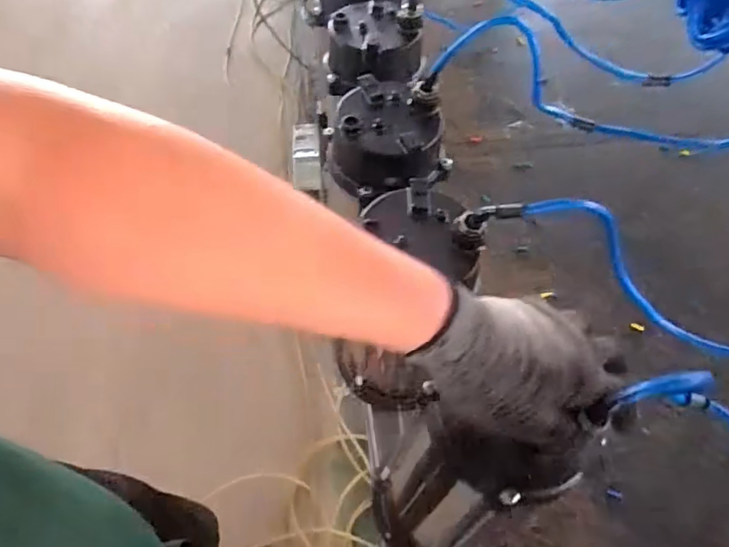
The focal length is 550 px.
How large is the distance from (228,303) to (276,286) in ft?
0.098

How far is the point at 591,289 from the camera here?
2.678 ft

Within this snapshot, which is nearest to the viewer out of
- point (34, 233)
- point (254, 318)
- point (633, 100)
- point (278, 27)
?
point (34, 233)

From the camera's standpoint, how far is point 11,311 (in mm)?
1076

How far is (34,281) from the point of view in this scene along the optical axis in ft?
3.520

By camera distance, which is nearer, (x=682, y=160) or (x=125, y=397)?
(x=682, y=160)

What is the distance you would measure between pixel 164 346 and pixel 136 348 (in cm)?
6.0

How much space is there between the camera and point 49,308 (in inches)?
43.41

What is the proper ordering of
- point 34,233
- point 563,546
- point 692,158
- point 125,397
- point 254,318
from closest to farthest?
point 34,233, point 254,318, point 563,546, point 692,158, point 125,397

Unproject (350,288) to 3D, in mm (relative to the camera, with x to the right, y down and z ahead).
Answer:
(-9, 9, 318)

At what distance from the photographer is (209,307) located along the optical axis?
0.313m

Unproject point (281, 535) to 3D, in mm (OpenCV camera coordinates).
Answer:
(-189, 585, 1221)

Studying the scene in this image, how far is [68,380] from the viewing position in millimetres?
1129

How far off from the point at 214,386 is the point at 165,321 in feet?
0.594

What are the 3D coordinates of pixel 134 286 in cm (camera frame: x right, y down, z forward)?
(-12.6, 0.7, 29.4)

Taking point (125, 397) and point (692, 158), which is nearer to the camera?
point (692, 158)

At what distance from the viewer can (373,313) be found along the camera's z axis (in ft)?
1.049

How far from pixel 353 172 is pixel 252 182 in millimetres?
275

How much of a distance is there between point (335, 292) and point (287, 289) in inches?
1.07

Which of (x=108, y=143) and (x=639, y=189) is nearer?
(x=108, y=143)

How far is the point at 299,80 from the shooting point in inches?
83.16

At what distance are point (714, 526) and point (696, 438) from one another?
3.83 inches

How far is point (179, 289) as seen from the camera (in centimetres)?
30.0
